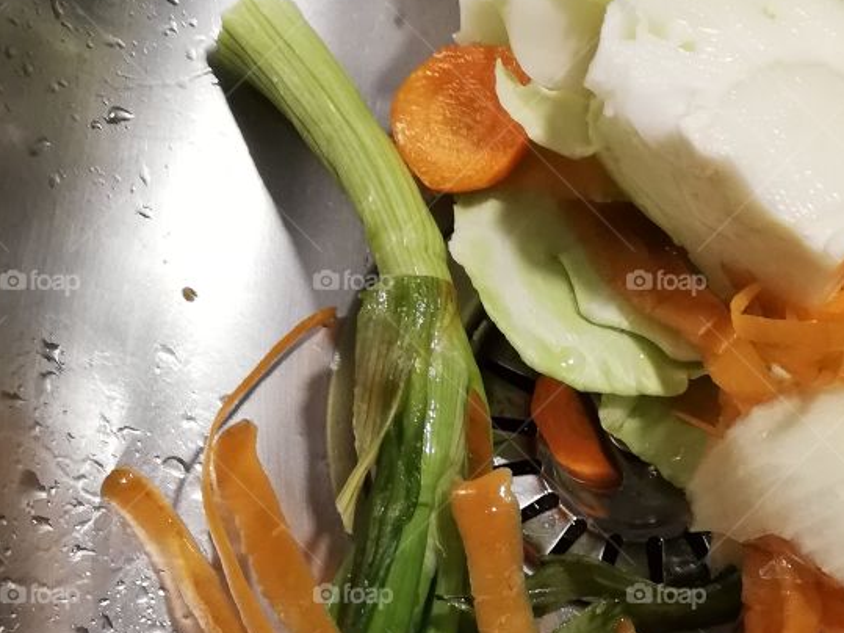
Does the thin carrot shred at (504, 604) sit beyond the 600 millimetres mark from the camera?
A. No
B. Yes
A.
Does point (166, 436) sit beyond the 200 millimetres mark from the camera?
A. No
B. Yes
B.
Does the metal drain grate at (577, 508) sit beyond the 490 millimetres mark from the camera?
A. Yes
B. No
B.
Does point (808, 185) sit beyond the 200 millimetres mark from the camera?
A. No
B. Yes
B.
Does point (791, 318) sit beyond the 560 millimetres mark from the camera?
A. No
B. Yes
A.
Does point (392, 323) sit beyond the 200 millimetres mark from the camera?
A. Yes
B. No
A.
